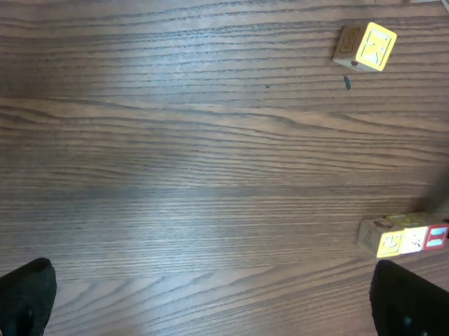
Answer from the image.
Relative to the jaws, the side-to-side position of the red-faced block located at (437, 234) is two hundred forty-eight millimetres right.
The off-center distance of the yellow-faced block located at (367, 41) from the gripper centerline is one hundred twenty-three millimetres right.
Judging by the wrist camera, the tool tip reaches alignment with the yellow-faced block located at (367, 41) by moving up.
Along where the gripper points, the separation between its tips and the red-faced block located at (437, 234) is one hundred ninety-two millimetres.
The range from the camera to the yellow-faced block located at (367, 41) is two hundred thirty-four millimetres.
